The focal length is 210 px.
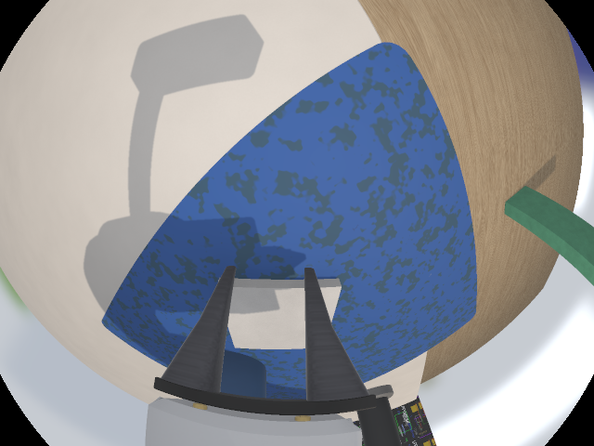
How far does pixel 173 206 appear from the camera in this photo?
9.8cm

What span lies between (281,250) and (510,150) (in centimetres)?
154.9

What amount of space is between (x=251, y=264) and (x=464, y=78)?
1175 mm

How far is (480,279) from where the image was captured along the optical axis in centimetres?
123.5

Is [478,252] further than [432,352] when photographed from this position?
No

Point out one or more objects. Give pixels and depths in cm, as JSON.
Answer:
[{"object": "tile", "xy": [274, 312], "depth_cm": 12.8}]

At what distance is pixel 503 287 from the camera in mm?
1434

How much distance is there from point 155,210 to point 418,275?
0.182m

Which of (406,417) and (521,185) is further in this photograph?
(521,185)

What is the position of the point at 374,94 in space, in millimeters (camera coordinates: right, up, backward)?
(37, 61, -80)

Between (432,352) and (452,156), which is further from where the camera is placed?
(432,352)

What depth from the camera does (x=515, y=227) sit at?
1.031 metres

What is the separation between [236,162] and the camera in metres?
0.091

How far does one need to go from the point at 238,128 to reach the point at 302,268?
0.277 ft

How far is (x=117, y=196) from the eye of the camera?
0.090 metres

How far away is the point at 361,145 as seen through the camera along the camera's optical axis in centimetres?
9.2

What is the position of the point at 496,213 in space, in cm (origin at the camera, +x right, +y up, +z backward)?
(134.3, 6.6, -93.9)

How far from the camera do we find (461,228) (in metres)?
0.120
